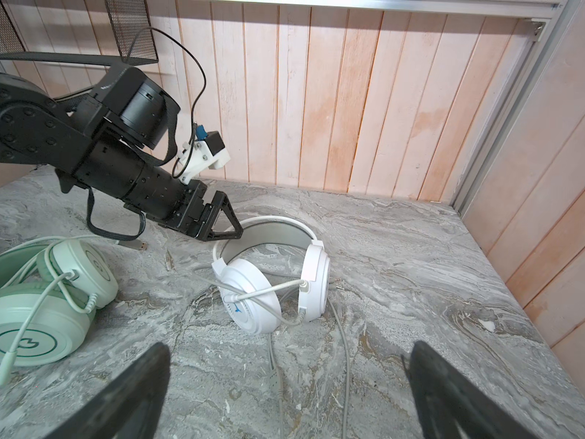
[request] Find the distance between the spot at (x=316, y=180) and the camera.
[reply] 67.6 centimeters.
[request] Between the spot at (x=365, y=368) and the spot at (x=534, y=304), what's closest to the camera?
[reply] The spot at (x=365, y=368).
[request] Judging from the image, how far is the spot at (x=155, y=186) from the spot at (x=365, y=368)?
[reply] 33.5 centimeters.
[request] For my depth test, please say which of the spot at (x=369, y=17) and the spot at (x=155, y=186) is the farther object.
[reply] The spot at (x=369, y=17).
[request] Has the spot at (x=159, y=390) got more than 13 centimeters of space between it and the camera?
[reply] No.
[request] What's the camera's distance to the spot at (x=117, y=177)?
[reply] 26.2 centimeters.
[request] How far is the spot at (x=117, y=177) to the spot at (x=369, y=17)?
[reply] 52.1 centimeters.
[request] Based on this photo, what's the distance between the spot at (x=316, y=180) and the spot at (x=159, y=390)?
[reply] 62.2 centimeters.
